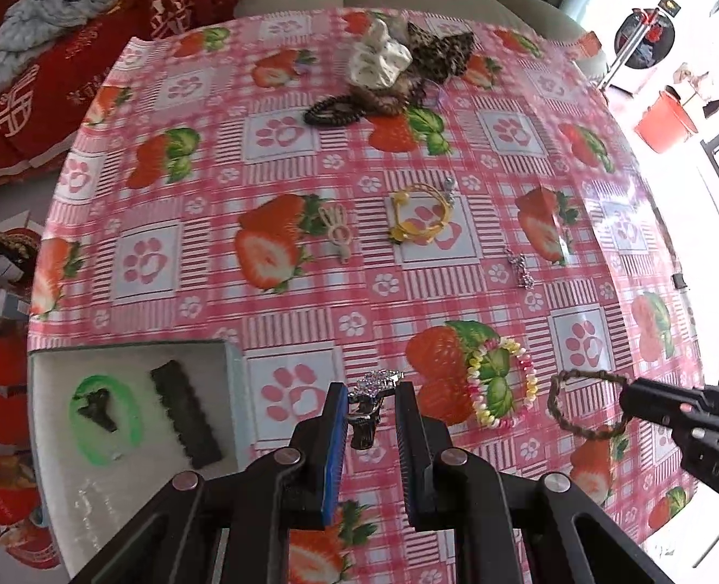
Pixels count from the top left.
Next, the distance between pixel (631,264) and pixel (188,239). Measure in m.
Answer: 0.46 m
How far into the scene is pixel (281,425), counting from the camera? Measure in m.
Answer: 0.22 m
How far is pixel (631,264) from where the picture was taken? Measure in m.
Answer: 0.29 m
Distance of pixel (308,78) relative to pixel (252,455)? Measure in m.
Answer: 0.38 m
